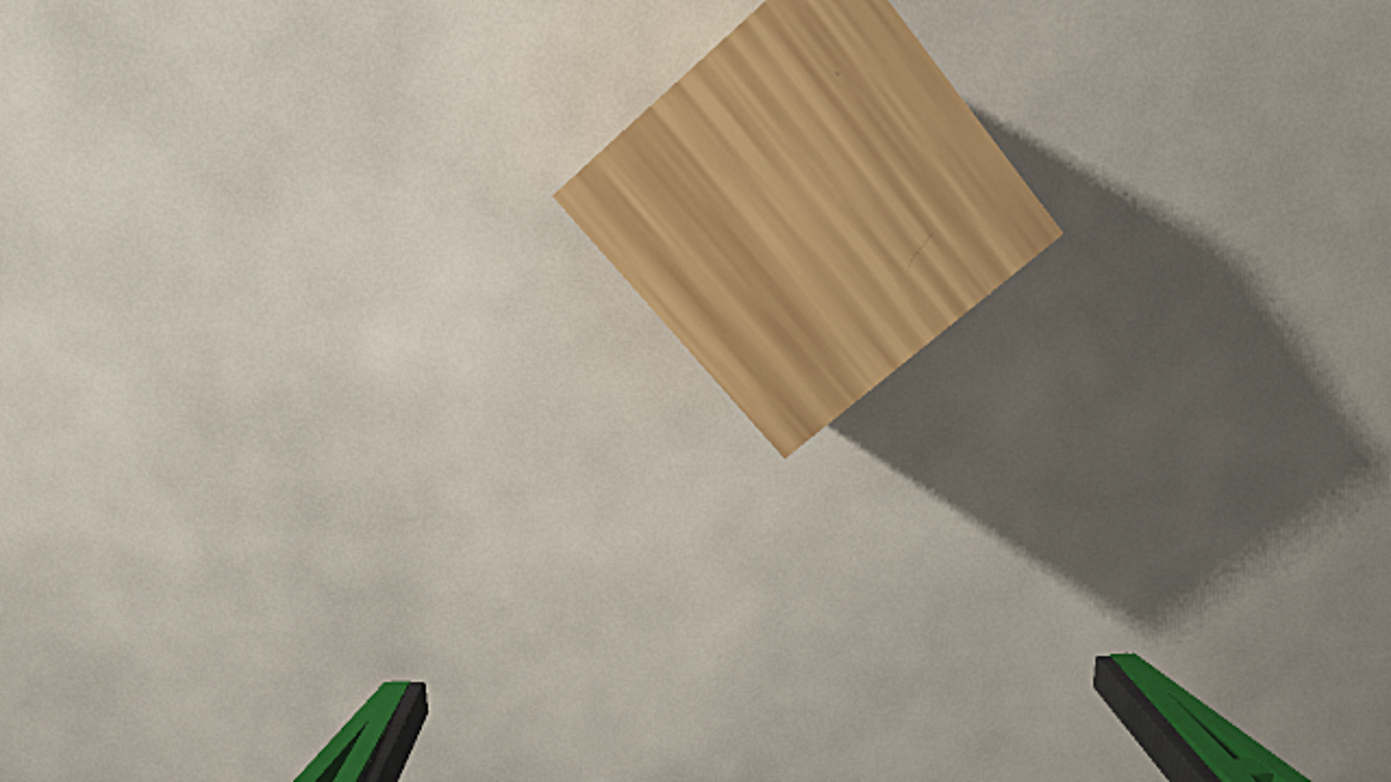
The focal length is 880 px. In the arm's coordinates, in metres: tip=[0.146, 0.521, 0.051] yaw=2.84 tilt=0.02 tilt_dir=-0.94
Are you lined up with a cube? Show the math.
Cube: pixel (809, 209)
Spot straight below the gripper: (732, 475)
Offset right in the image ≈ 0.011 m
Offset up in the image ≈ 0.067 m
Image right, in the arm's axes = (cos(yaw), sin(yaw)) = (cos(2.84), sin(2.84)) = (-0.955, 0.297)
Image up, in the arm's axes = (-sin(yaw), cos(yaw)) = (-0.297, -0.955)
Move = offset right × image right + offset up × image up = 0.011 × (-0.955, 0.297) + 0.067 × (-0.297, -0.955) = (-0.030, -0.061) m
New position = tip + move = (0.146, 0.521) + (-0.030, -0.061) = (0.116, 0.460) m
Distance to move = √((-0.030)² + (-0.061)²) = 0.068 m
Lined up (within 0.02 m)? 0.068 ≥ 0.02, so no
